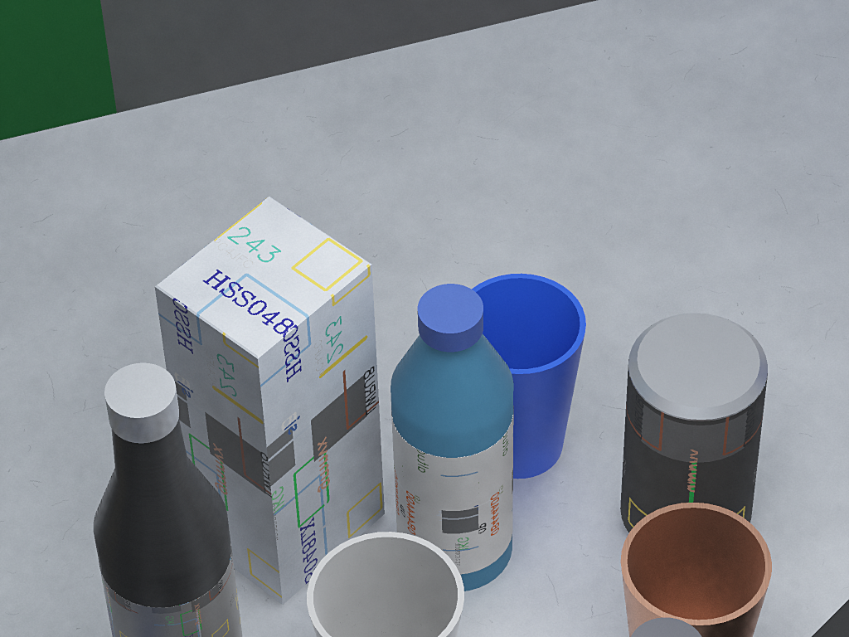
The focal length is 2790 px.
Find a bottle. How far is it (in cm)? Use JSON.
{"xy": [161, 521], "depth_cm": 121.2}
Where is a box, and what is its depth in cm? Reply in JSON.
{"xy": [278, 390], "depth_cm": 126.8}
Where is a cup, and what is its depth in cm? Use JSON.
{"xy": [532, 339], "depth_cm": 142.0}
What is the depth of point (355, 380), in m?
1.319
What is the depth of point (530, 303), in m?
1.404
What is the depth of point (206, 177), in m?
1.576
